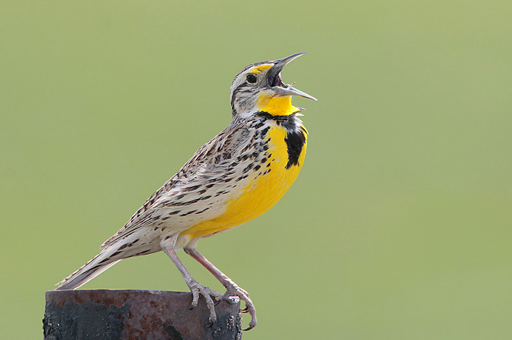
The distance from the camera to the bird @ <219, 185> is 23 inches.
